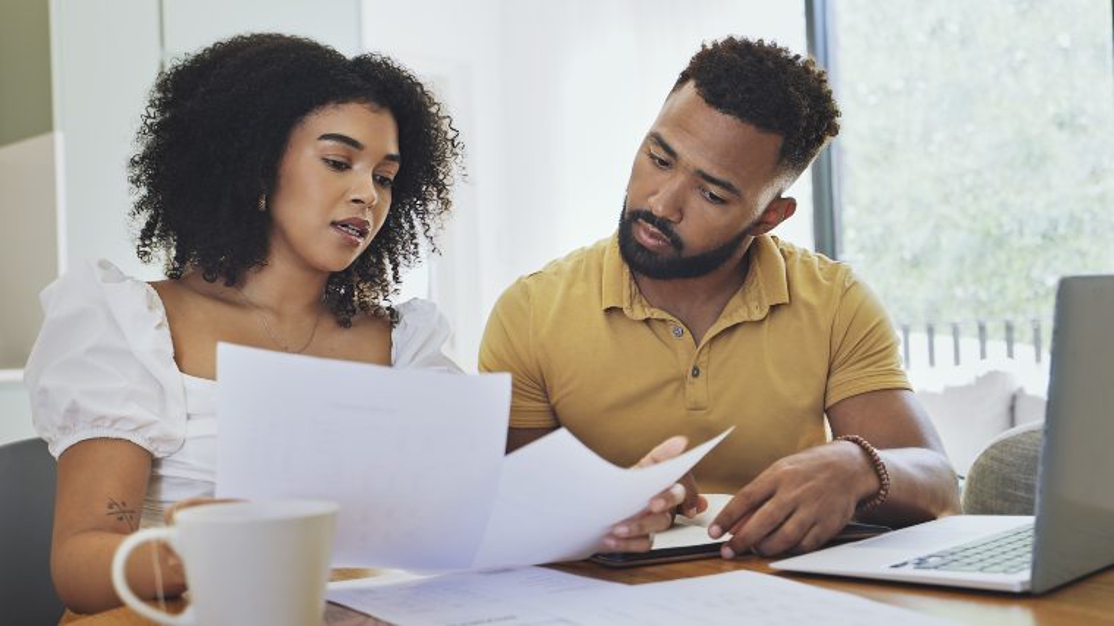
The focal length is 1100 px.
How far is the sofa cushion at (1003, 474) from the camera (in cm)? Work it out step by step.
Endpoints: (1016, 427), (1016, 515)
Real span ≈ 12.8 cm
Span in pixels = 515 − 427 = 88 px
Depth = focal length × real span ÷ span in pixels = 1100 × 12.8 ÷ 88 = 160.0 cm
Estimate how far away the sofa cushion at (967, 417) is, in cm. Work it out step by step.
Endpoints: (919, 389), (964, 476)
Real span ≈ 27.4 cm
Span in pixels = √((964 − 919)² + (476 − 389)²) = 98 px
Depth = focal length × real span ÷ span in pixels = 1100 × 27.4 ÷ 98 = 307.6 cm
